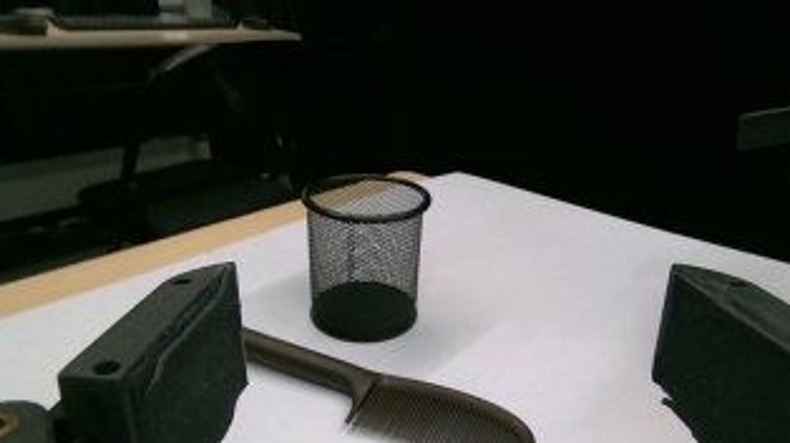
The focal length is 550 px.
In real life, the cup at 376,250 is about 5.0 inches long.
